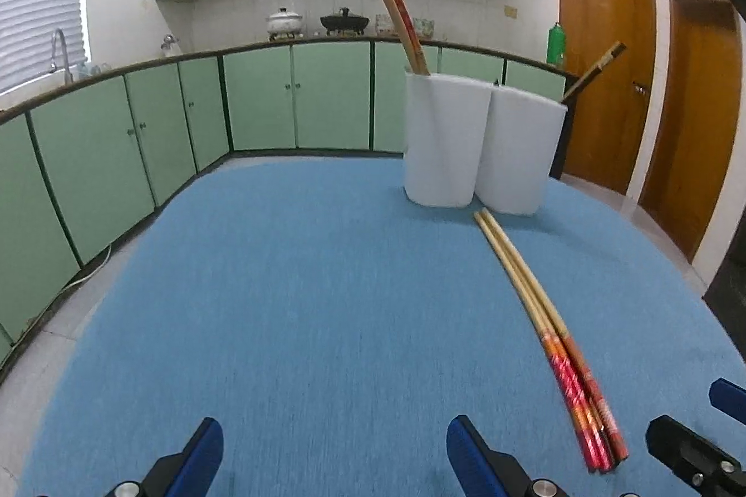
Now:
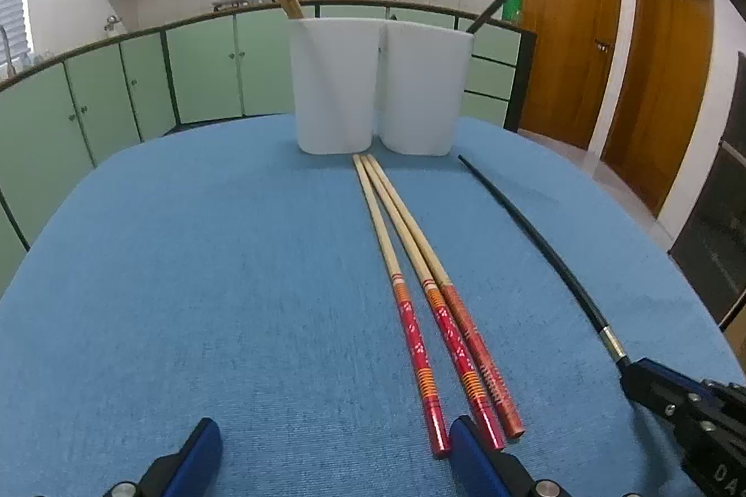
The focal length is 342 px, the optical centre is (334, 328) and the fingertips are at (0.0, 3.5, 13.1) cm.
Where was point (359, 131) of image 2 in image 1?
[464, 187]
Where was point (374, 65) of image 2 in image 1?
[483, 129]
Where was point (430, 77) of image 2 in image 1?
[529, 145]
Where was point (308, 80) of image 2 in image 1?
[430, 137]
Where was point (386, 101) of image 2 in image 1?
[486, 162]
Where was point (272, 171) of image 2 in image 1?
[391, 218]
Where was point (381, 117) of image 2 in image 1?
[479, 175]
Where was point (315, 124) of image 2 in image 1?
[426, 178]
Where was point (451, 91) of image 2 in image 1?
[544, 158]
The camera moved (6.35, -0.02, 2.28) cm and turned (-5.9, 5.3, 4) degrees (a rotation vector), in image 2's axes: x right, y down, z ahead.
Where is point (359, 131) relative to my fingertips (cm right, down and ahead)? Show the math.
In image 1: (464, 187)
Lens distortion: too large to triangulate
Depth by eye ≈ 25.3 cm
Right of the camera ≈ 2.1 cm
Down from the camera ≈ -16.6 cm
Offset = (right, down, depth) − fingertips = (2.1, -16.6, 25.3) − (0.0, 3.5, 13.1) = (2.1, -20.1, 12.2) cm
Would closing now pinch that exact spot? no
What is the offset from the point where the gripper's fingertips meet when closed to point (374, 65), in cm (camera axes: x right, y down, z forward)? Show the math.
In image 1: (483, 129)
Lens distortion: too large to triangulate
Depth by eye ≈ 20.7 cm
Right of the camera ≈ 3.2 cm
Down from the camera ≈ -20.5 cm
Offset = (right, down, depth) − fingertips = (3.2, -20.5, 20.7) − (0.0, 3.5, 13.1) = (3.2, -24.0, 7.6) cm
Would closing now pinch that exact spot? no
